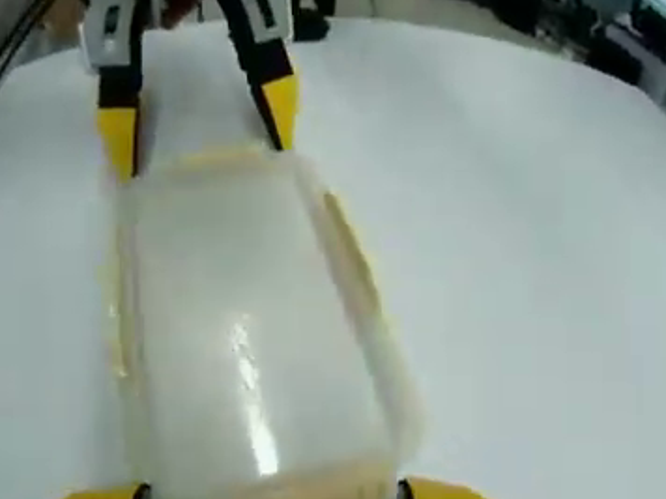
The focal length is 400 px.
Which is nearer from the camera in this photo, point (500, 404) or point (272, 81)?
point (500, 404)

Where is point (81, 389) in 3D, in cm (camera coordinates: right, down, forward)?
(-10.2, 5.6, 13.1)

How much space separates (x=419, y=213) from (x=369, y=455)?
0.450ft

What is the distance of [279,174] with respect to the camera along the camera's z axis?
0.23 metres

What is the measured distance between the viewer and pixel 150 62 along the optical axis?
308 mm

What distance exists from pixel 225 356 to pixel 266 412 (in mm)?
29

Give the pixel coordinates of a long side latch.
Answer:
(367, 285)

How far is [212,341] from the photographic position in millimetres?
157

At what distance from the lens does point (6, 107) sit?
25.2 cm

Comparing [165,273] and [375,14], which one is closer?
[165,273]

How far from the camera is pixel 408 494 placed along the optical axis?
91 mm

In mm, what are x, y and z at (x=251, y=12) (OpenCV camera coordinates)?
(-36, -125, 177)

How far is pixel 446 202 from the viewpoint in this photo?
238mm

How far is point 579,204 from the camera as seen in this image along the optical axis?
0.909 feet

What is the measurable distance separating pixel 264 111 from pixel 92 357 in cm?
15.6

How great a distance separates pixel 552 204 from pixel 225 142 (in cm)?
23.6

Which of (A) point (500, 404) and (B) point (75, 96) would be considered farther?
(B) point (75, 96)

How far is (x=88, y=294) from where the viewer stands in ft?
0.52
